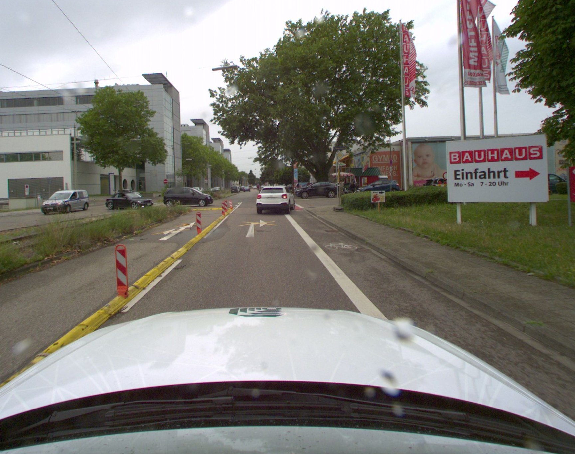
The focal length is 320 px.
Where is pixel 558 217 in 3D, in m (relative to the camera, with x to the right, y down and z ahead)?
(8.90, -0.39, 11.88)

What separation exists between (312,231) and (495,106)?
61.2 feet

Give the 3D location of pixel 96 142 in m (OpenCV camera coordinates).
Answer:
(-27.75, -11.86, 42.68)

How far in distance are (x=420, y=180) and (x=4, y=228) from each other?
44223 millimetres

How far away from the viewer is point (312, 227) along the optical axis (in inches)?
488

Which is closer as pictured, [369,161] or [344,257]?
[344,257]

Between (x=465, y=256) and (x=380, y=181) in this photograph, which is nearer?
(x=465, y=256)

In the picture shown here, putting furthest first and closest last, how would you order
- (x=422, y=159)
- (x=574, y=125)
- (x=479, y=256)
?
(x=422, y=159), (x=574, y=125), (x=479, y=256)

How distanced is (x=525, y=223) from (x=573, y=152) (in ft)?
15.7

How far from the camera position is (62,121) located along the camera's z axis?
217 ft

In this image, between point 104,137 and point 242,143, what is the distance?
2453cm

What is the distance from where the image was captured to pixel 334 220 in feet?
44.4

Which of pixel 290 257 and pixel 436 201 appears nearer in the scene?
pixel 290 257

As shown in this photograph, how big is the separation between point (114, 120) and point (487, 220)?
48.5 m

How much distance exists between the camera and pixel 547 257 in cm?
591

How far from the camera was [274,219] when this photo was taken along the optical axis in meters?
15.2

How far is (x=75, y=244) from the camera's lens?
8077mm

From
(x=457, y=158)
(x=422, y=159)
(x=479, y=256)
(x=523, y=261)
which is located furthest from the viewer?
(x=422, y=159)

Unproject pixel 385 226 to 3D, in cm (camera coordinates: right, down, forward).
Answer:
(316, -7, 1121)

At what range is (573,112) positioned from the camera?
470 inches

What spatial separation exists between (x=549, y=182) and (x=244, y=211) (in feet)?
44.4

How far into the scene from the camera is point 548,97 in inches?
482

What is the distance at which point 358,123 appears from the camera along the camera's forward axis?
114 feet
